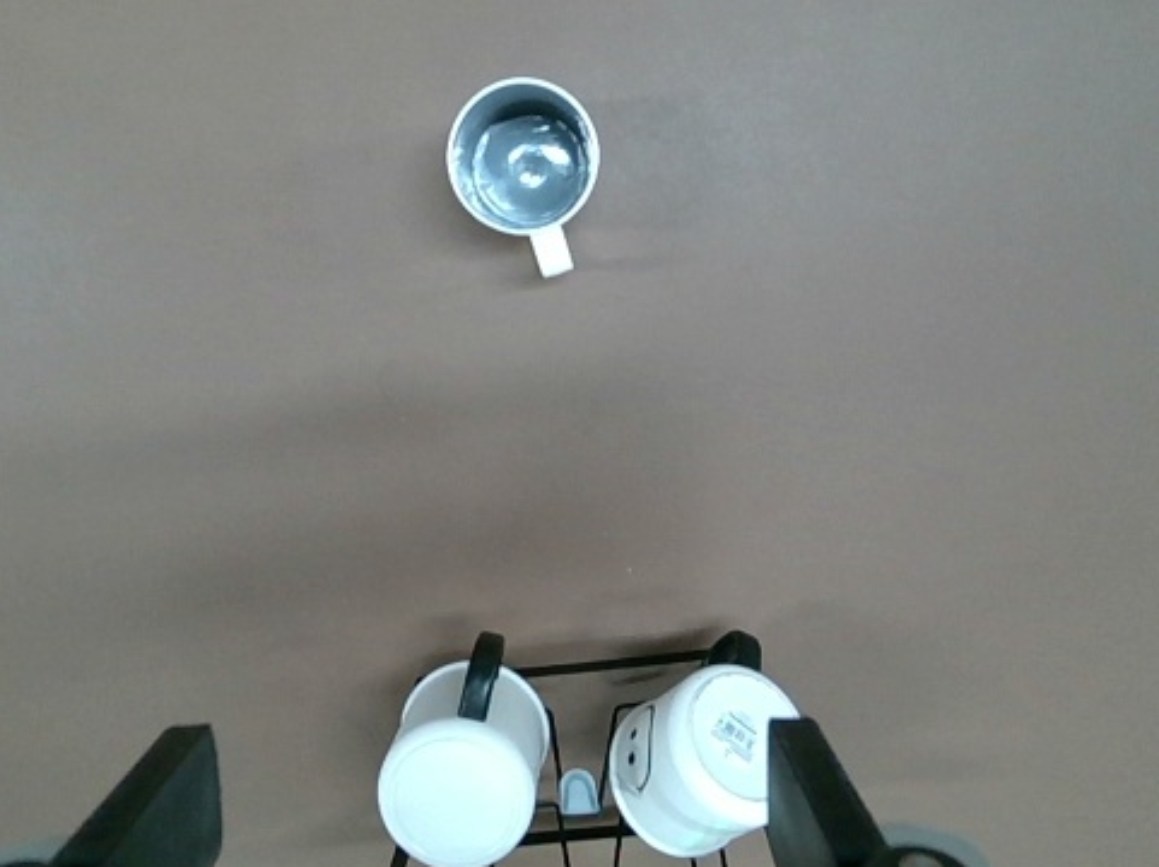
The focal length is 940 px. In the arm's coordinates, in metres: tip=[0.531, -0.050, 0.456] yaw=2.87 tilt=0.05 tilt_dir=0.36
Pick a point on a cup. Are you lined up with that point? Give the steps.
Cup: pixel (519, 157)
Spot straight below the gripper: (561, 388)
Gap right in the image: about -0.023 m
Gap up in the image: about 0.145 m
Image right, in the arm's axes = (cos(yaw), sin(yaw)) = (cos(2.87), sin(2.87)) = (-0.963, 0.268)
Image up, in the arm's axes = (-sin(yaw), cos(yaw)) = (-0.268, -0.963)
Move = gap right * image right + gap up * image up = -0.023 * (-0.963, 0.268) + 0.145 * (-0.268, -0.963) = (-0.017, -0.146) m
Goal = tip + move = (0.531, -0.050) + (-0.017, -0.146) = (0.514, -0.196) m
Distance to move = sqrt((-0.017)^2 + (-0.146)^2) = 0.147 m
Lined up (within 0.02 m)? 0.147 >= 0.02, so no
